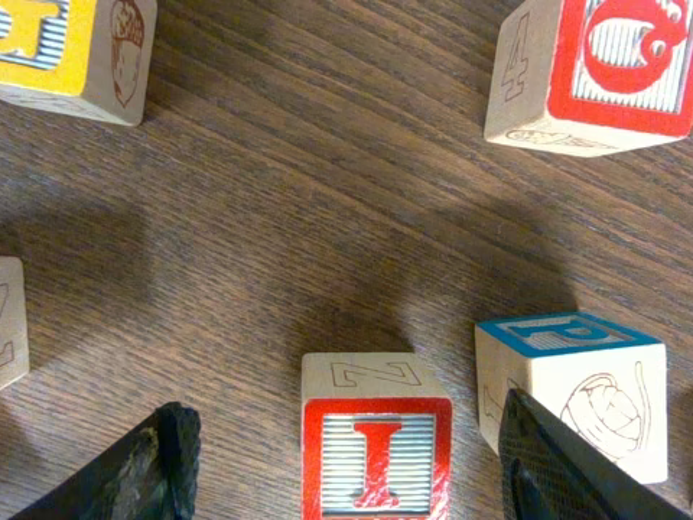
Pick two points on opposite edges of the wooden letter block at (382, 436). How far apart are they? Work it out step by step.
True span ≈ 3.1 cm
Endpoints: (302, 436), (451, 436)
Span in the image = 451 − 302 = 149 px
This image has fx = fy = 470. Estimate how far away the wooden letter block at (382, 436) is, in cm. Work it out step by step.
Distance from the camera = focal length × true span / span in the image = 470 × 3.1 / 149 = 9.8 cm
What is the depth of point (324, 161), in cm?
12.1
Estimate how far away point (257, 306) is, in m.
0.123
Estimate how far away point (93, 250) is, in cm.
11.9
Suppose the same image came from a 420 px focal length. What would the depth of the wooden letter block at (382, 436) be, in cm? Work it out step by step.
Distance from the camera = focal length × true span / span in the image = 420 × 3.1 / 149 = 8.7 cm
